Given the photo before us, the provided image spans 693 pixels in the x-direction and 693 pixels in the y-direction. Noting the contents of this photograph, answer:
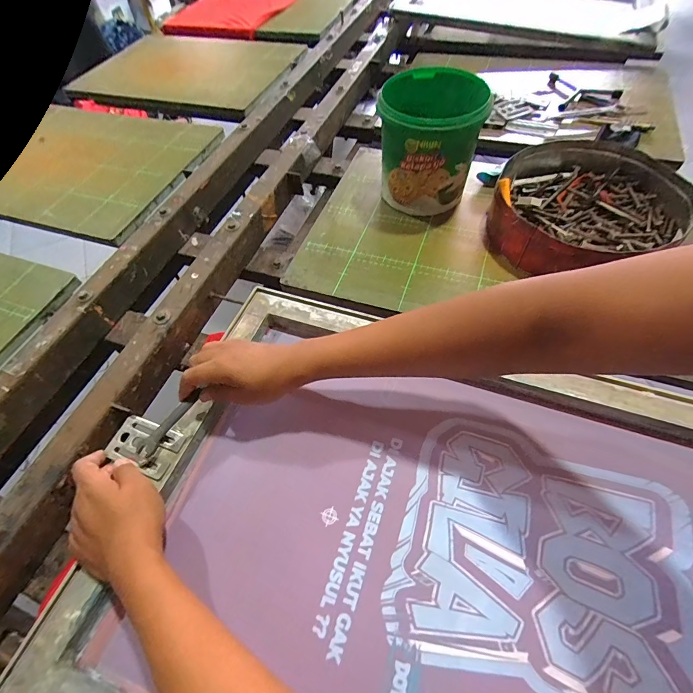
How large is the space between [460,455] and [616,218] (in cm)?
45.8

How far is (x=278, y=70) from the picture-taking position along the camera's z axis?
0.991m

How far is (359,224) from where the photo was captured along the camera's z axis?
648 mm

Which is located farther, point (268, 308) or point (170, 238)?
point (170, 238)

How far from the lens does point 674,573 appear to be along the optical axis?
33.9cm

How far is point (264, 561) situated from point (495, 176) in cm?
68.7

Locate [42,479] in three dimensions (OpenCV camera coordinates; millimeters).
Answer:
(-319, 139, 386)

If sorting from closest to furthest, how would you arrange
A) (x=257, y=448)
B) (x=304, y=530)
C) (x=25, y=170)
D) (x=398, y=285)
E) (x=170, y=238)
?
(x=304, y=530) < (x=257, y=448) < (x=398, y=285) < (x=170, y=238) < (x=25, y=170)

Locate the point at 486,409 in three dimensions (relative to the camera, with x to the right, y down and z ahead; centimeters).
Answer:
(16.6, 7.4, 43.7)

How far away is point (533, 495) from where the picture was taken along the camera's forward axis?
383 mm

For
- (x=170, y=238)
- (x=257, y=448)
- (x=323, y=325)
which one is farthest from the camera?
(x=170, y=238)

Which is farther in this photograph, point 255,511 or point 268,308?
point 268,308

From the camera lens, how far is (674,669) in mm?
304

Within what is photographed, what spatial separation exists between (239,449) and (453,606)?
0.271 m

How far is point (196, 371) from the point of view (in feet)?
1.265

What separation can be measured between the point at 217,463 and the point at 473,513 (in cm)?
28.6

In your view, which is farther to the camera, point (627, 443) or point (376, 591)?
point (627, 443)

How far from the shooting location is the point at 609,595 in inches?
13.14

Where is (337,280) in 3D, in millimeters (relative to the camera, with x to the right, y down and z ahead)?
(-14, -102, 570)

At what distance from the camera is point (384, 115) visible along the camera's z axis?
1.733 ft

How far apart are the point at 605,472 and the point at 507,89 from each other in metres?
0.914

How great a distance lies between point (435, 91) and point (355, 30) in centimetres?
72.4

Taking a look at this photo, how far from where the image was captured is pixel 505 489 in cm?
38.8
